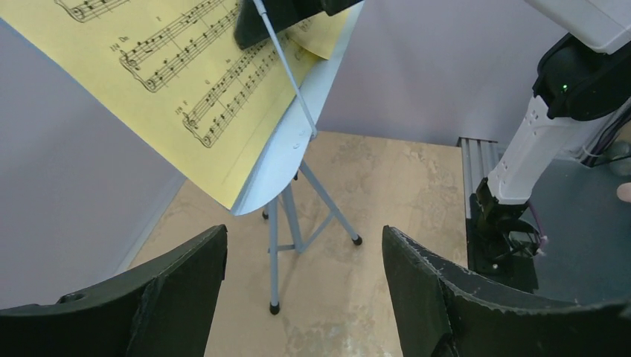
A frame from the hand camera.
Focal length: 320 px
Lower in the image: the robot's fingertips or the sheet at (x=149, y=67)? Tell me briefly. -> In the image, the robot's fingertips appear lower than the sheet at (x=149, y=67).
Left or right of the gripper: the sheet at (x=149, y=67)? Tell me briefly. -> Confirmed: left.
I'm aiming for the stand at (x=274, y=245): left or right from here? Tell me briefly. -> Left, no doubt.
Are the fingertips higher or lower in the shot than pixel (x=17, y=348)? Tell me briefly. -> In the shot, the fingertips appear higher than pixel (x=17, y=348).
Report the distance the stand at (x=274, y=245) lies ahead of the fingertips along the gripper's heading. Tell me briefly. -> Roughly 7 inches.
